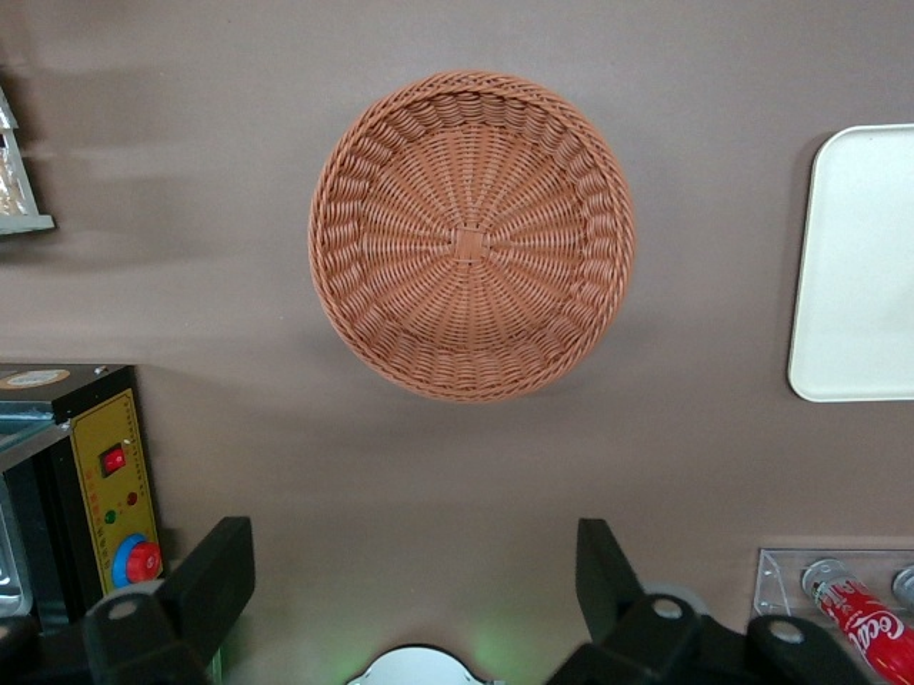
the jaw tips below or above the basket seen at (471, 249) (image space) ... below
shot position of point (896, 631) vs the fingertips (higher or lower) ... lower
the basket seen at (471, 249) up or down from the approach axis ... up
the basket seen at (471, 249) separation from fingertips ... 0.407 m
